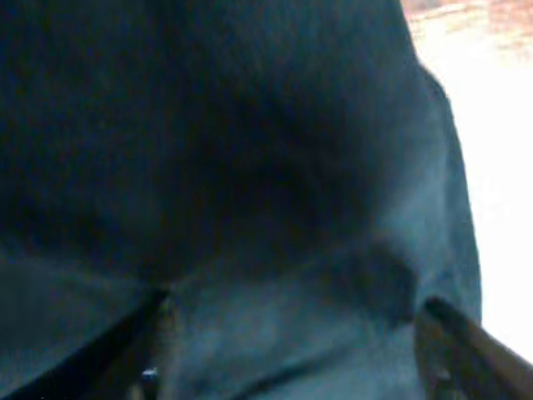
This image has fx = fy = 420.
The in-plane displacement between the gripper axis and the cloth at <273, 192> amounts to 0.5 cm left and 2.8 cm up.
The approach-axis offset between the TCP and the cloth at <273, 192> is 0.7 cm.
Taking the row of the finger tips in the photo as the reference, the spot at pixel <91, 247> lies above it.
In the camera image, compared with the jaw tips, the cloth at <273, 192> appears higher.
